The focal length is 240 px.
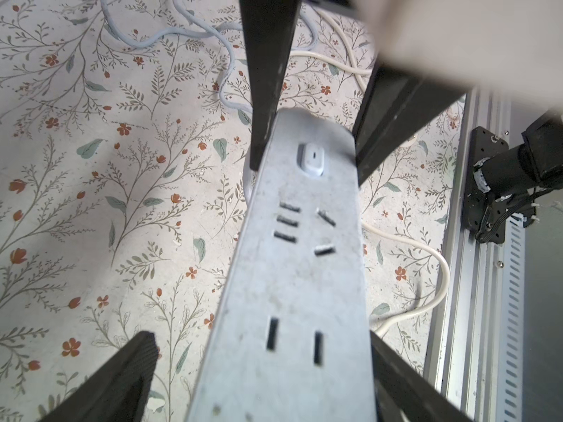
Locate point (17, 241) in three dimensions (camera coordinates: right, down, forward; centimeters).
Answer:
(-27.3, 2.9, 22.0)

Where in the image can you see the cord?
[147, 46]

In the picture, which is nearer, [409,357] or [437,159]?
[409,357]

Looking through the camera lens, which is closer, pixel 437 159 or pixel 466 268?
pixel 466 268

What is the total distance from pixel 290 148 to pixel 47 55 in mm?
388

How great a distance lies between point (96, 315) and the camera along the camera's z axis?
22.4 centimetres

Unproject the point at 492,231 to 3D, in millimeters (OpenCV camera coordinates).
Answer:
(308, 28, 378)

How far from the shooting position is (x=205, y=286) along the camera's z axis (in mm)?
260

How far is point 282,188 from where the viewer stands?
0.09 meters

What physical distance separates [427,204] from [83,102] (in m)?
0.49

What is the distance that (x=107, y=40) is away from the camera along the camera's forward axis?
0.991ft

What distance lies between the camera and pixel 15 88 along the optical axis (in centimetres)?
25.5

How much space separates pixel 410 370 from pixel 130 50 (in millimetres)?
424

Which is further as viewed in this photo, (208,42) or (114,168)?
(208,42)

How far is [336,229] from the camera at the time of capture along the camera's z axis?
8.3 cm

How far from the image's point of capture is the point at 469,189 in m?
0.40

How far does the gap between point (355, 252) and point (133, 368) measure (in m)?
0.08

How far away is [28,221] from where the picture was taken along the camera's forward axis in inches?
8.92
